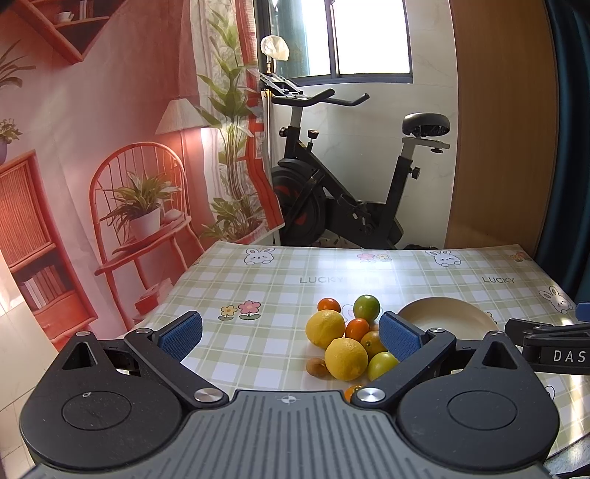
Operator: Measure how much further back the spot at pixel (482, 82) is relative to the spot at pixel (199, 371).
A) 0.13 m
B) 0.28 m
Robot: A
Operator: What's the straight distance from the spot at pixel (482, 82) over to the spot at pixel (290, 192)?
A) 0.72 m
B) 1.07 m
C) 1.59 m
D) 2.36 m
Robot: B
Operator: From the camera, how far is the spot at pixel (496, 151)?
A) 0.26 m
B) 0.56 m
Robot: B
